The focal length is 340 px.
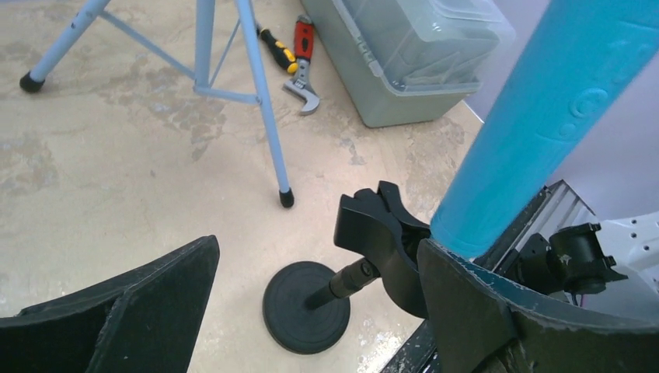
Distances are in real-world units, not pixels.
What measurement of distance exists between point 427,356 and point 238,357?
246 mm

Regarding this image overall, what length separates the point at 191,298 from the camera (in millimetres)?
118

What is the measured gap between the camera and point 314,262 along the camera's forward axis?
1.427ft

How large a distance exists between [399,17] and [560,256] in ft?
1.340

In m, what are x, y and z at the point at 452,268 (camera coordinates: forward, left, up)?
(0.105, -0.037, -0.025)

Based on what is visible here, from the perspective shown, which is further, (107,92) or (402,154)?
(402,154)

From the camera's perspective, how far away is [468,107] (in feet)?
2.470

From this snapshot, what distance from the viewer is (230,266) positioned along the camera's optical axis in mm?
406

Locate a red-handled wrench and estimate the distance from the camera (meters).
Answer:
[303,70], 0.593 meters

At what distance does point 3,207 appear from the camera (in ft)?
1.149

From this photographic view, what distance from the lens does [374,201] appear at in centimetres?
23.1

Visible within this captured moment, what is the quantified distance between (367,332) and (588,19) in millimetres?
409

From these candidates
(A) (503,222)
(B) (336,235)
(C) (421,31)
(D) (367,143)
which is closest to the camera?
(A) (503,222)

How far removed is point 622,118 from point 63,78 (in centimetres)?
90.1

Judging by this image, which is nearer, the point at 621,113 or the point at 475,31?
the point at 475,31

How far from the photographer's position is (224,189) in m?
0.450

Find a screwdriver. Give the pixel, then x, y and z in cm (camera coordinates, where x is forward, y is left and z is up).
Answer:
(276, 48), at (58.2, 10.0, 24.3)

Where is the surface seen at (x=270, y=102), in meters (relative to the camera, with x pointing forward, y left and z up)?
(0.380, 0.072, 0.096)

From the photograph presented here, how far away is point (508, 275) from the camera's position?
1.815ft
